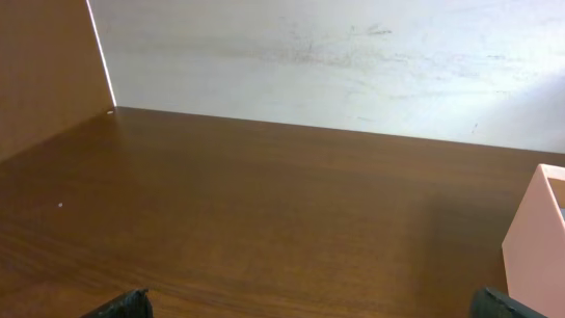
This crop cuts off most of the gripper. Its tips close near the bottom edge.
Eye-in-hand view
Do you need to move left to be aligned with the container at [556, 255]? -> no
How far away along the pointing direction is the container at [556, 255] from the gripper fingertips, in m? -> The container at [556, 255] is 0.126 m ahead.
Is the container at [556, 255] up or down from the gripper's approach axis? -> You'd move down.
